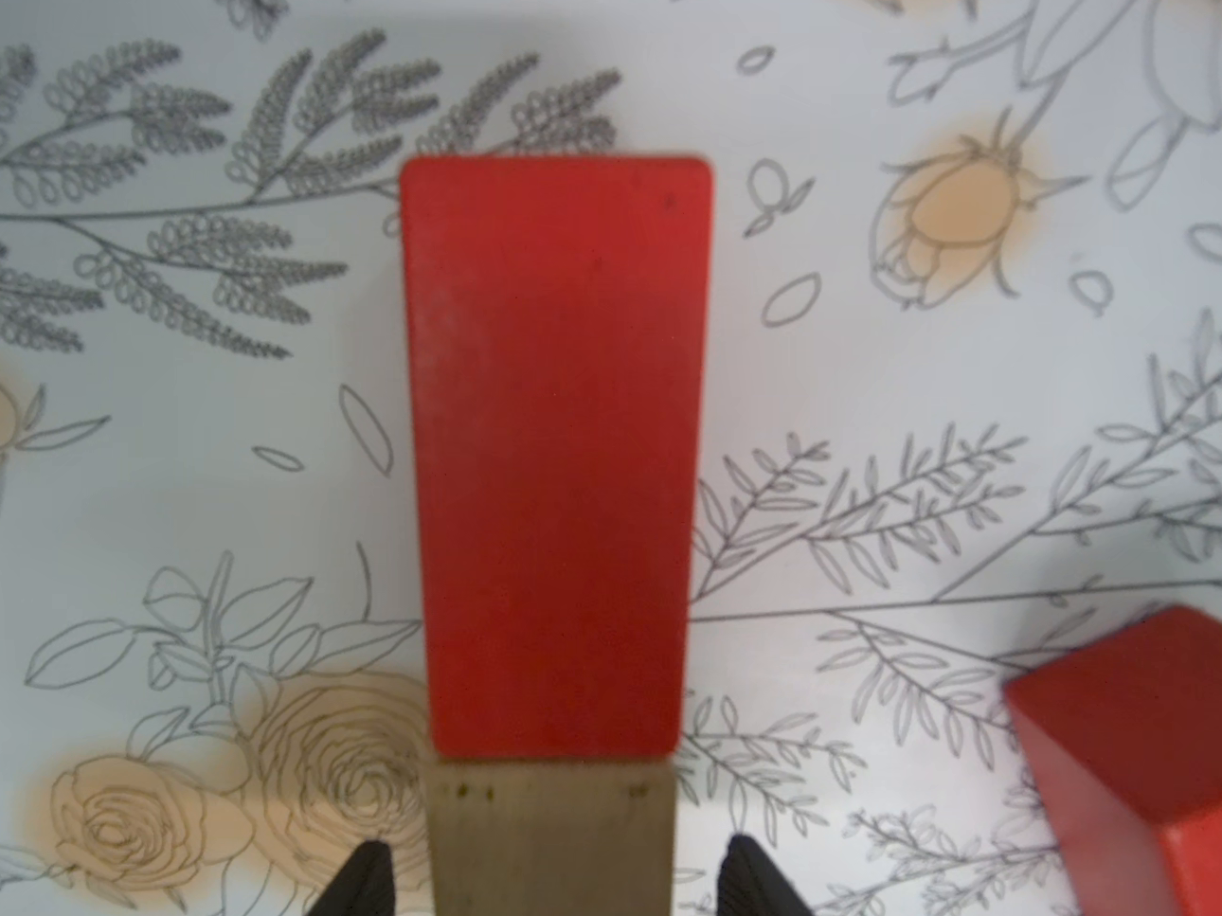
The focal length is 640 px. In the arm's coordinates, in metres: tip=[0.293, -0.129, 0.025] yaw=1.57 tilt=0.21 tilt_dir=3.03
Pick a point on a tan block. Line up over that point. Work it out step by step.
Tan block: at (553, 915)
Where the gripper would land: (547, 868)
Gap right in the image ≈ 0.000 m
Gap up in the image ≈ 0.010 m, after correcting for the viewing angle (in raw pixels, the point is below the landing spot)
Image right, in the arm's axes = (cos(yaw), sin(yaw)) = (cos(1.57), sin(1.57)) = (0.001, 1.000)
Image up, in the arm's axes = (-sin(yaw), cos(yaw)) = (-1.000, 0.001)
Move = gap right × image right + gap up × image up = 0.000 × (0.001, 1.000) + 0.010 × (-1.000, 0.001) = (-0.010, 0.000) m
New position = tip + move = (0.293, -0.129) + (-0.010, 0.000) = (0.283, -0.129) m
Distance to move = √((-0.010)² + 0.000²) = 0.010 m
Lined up to begin with (within 0.02 m)? 0.010 < 0.02, so yes
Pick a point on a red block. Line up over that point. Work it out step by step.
Red block: at (558, 456)
Where the gripper would land: (547, 868)
Gap right in the image ≈ 0.001 m
Gap up in the image ≈ 0.062 m
Image right, in the arm's axes = (cos(yaw), sin(yaw)) = (cos(1.57), sin(1.57)) = (0.001, 1.000)
Image up, in the arm's axes = (-sin(yaw), cos(yaw)) = (-1.000, 0.001)
Move = gap right × image right + gap up × image up = 0.001 × (0.001, 1.000) + 0.062 × (-1.000, 0.001) = (-0.062, 0.001) m
New position = tip + move = (0.293, -0.129) + (-0.062, 0.001) = (0.231, -0.128) m
Distance to move = √((-0.062)² + 0.001²) = 0.062 m
Lined up to begin with (within 0.02 m)? 0.062 ≥ 0.02, so no
